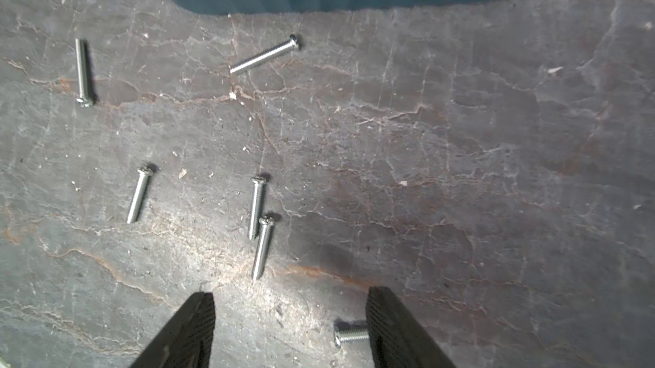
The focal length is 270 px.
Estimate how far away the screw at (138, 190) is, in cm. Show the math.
Real size: about 3.5 cm
Edges: (127, 223), (147, 166)
Size in pixels = sqrt((147 - 127)^2 + (223 - 166)^2) = 60 px
Distance = focal length * real size / size in pixels = 270 * 3.5 / 60 = 15.8 cm
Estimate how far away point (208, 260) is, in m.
0.17
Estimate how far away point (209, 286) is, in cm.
16.4
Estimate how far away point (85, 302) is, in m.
0.17
